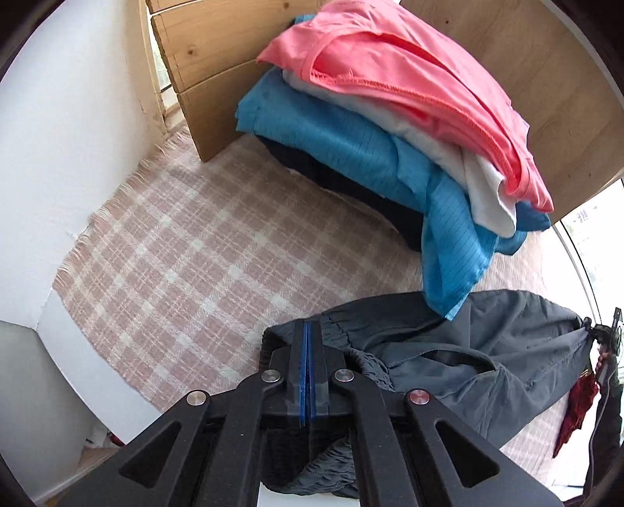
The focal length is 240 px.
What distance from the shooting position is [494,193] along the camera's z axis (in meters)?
0.124

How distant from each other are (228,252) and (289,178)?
10.7 cm

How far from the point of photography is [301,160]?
19.4cm

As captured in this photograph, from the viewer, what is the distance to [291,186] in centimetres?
25.3

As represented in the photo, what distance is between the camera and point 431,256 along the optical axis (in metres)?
0.188

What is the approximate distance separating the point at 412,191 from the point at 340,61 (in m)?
0.117

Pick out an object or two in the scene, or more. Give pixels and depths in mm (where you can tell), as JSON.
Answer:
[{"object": "dark grey shorts", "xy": [479, 351]}, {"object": "pink checked blanket", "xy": [176, 249], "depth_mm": 209}, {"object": "wooden panel", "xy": [218, 62]}]

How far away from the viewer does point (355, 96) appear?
150 millimetres

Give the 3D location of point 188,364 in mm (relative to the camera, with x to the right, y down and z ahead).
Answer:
(-106, 90, 182)

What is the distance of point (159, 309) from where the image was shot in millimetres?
190

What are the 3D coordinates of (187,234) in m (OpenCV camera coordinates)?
(-0.119, -0.028, 0.215)

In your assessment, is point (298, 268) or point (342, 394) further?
point (298, 268)

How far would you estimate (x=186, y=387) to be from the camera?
175 millimetres

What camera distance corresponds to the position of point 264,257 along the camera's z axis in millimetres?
225

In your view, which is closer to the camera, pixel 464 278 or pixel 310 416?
pixel 310 416

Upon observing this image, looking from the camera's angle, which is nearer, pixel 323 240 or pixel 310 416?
pixel 310 416

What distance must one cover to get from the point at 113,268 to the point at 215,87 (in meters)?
0.214

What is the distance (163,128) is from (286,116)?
0.182 m
